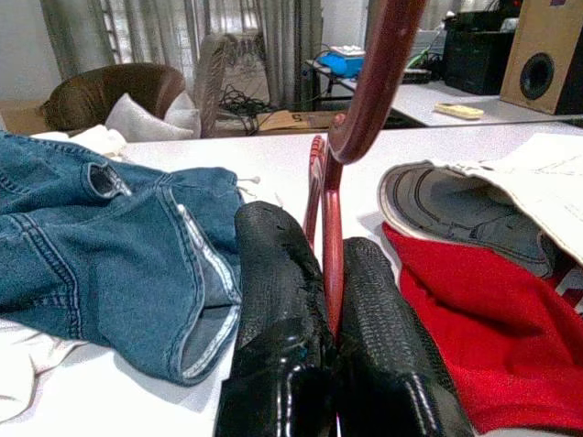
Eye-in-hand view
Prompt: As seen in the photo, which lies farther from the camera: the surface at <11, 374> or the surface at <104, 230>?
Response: The surface at <104, 230>

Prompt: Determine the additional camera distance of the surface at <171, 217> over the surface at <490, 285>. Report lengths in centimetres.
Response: 5.4 cm

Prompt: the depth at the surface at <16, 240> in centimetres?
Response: 27.4 cm

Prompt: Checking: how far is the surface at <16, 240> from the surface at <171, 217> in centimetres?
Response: 11.5 cm

